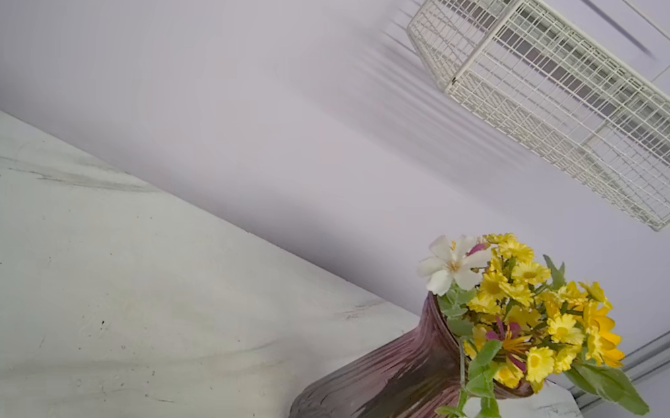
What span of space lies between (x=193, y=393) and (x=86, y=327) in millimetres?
120

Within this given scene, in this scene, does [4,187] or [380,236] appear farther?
[380,236]

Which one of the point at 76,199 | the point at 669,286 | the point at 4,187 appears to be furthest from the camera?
the point at 669,286

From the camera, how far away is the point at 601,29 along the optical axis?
0.542m

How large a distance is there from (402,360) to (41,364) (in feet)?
1.019

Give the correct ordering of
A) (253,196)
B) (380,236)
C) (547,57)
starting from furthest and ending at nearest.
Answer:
1. (380,236)
2. (253,196)
3. (547,57)

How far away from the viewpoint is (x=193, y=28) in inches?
19.46

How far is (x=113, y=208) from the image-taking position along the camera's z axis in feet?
1.654

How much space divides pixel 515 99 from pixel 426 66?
0.204 m

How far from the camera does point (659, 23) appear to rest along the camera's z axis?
1.783 ft

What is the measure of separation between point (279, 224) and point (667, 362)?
72.8 cm

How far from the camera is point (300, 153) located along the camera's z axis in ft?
1.971

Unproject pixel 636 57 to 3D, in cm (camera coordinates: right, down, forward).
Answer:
(31.9, -15.5, 56.5)

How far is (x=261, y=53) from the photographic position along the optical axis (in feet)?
1.709

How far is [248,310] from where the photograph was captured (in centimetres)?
53.7

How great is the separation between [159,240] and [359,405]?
29.0cm

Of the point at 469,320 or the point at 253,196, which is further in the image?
the point at 253,196

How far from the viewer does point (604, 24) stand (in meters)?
0.538

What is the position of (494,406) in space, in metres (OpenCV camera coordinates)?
(0.089, 0.108, 0.281)

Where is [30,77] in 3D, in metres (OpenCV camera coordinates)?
(-0.377, -0.154, 0.491)

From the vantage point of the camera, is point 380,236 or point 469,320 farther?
point 380,236

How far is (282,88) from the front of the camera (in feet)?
1.801

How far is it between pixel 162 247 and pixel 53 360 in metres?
0.188
